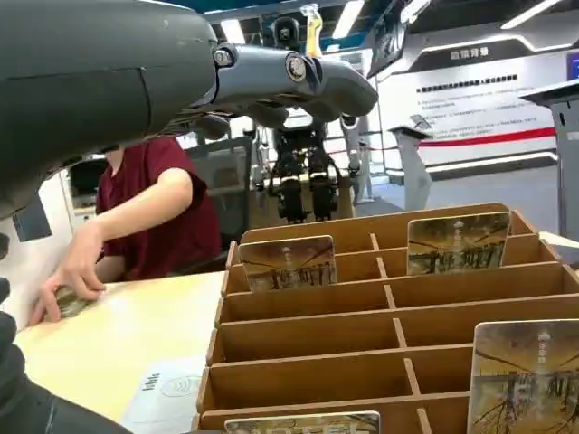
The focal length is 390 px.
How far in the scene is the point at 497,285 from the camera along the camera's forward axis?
21.5 cm

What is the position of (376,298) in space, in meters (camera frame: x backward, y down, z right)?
(-0.222, 0.047, 0.049)

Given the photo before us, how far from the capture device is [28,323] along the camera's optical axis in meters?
0.536

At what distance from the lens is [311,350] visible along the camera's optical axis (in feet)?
0.679

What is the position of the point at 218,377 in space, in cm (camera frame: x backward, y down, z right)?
(-18.8, 7.9, -3.5)

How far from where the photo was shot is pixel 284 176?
82.82 inches

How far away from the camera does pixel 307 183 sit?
6.776 ft

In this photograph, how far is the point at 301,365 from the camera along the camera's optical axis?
0.184 metres

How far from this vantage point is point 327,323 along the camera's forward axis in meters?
0.204

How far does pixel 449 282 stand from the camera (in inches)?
8.54

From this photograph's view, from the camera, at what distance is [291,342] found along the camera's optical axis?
20.7 centimetres

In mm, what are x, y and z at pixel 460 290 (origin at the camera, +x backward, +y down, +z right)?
(-217, 41, 94)
